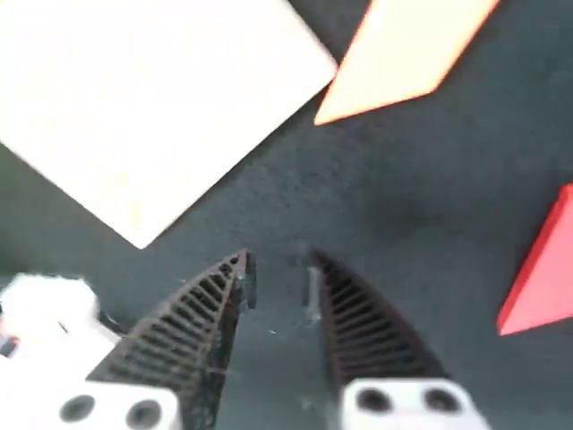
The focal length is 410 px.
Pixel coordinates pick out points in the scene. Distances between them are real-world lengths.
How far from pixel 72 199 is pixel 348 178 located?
0.125 meters

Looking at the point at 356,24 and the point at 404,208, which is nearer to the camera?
the point at 356,24

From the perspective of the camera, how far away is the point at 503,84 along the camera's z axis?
0.386 feet

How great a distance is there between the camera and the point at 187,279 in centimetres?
20.6

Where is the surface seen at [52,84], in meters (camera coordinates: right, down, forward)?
(-0.083, -0.045, 0.148)

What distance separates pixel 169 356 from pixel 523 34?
0.120 meters

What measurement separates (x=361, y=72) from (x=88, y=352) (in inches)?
9.11

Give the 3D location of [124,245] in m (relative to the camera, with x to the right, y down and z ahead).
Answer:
(-0.077, 0.018, 0.200)

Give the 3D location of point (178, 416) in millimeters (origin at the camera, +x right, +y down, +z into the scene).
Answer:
(-18, 37, 73)

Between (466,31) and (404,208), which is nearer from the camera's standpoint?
(466,31)

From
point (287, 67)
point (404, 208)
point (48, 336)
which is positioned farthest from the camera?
point (48, 336)

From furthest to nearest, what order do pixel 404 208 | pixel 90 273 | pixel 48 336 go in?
pixel 48 336 > pixel 90 273 > pixel 404 208

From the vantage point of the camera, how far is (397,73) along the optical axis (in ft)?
0.378

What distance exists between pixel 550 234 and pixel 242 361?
176mm

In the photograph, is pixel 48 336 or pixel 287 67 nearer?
pixel 287 67

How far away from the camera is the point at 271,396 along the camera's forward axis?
0.865 ft

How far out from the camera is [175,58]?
5.20 inches

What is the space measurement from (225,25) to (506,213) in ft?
0.372

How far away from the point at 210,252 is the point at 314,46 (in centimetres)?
10.6

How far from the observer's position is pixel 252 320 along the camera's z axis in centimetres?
21.5

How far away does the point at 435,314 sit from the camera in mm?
183

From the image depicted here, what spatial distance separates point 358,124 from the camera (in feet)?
0.441

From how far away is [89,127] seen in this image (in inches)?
6.19
